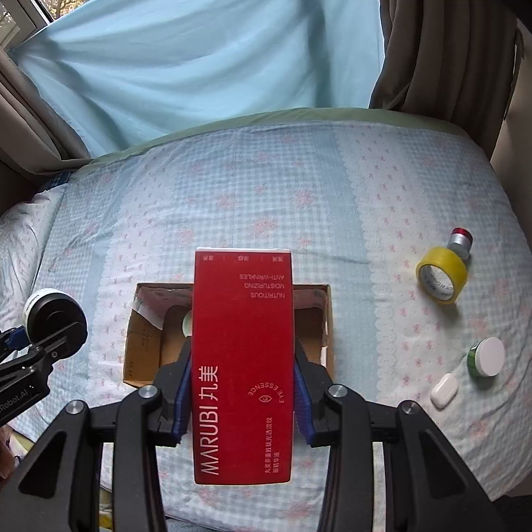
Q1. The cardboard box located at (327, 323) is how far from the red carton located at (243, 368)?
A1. 25.1 centimetres

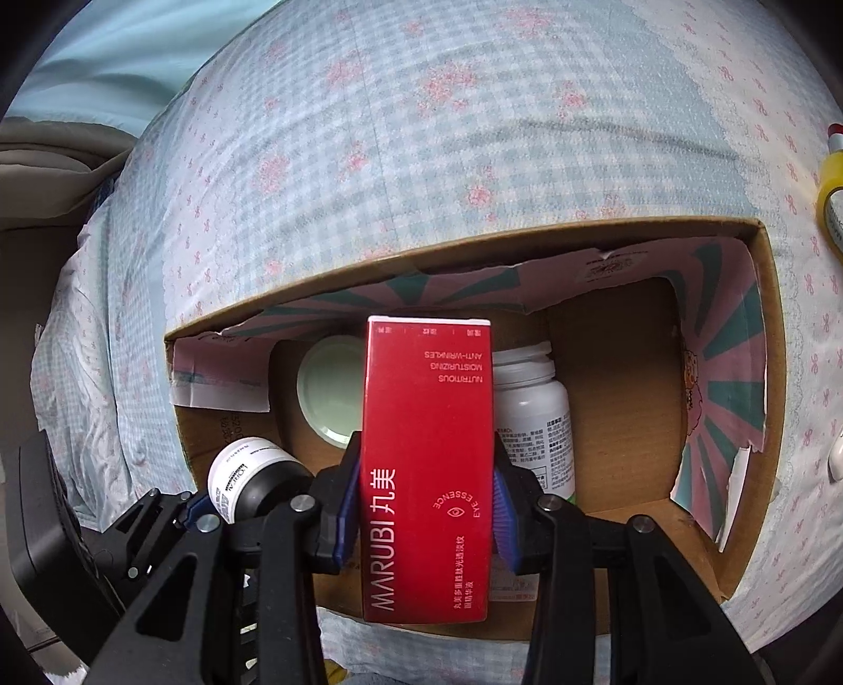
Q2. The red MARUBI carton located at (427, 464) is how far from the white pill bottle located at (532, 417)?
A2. 7.5 centimetres

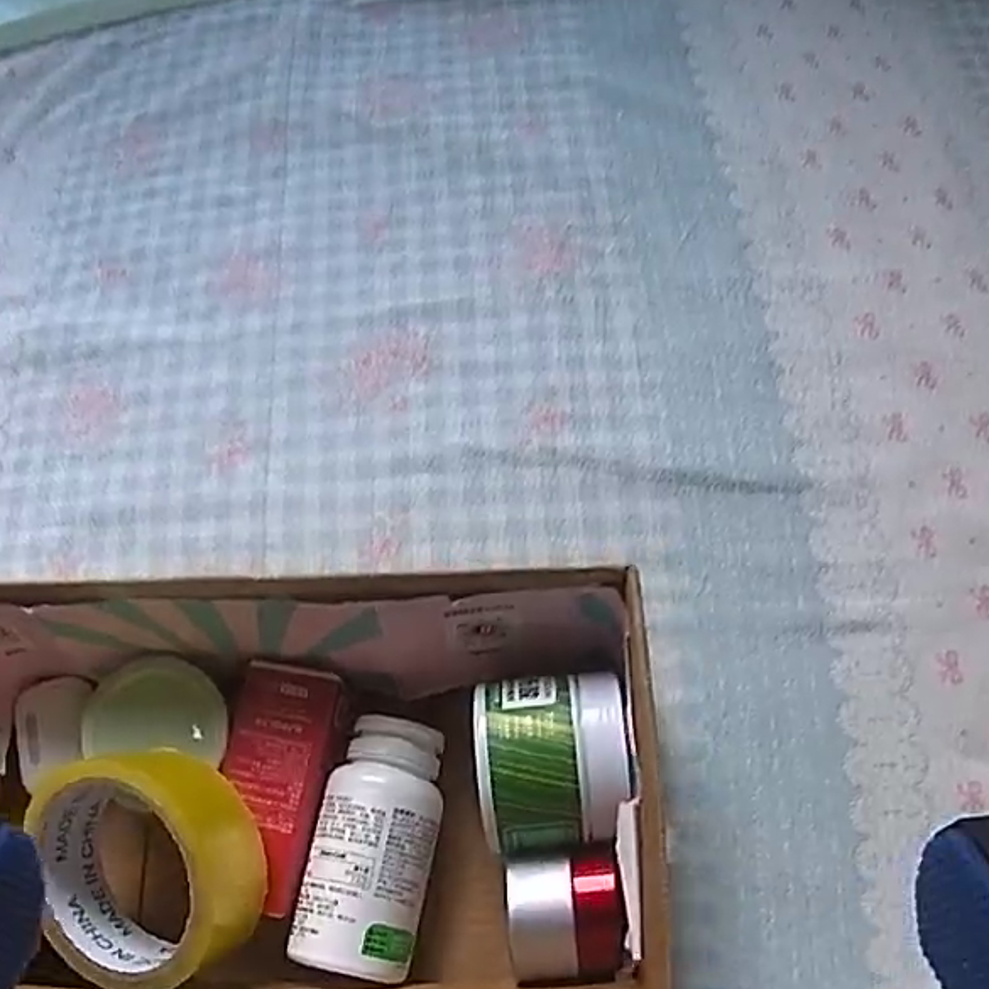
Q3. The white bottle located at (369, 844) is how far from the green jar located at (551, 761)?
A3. 8.0 centimetres

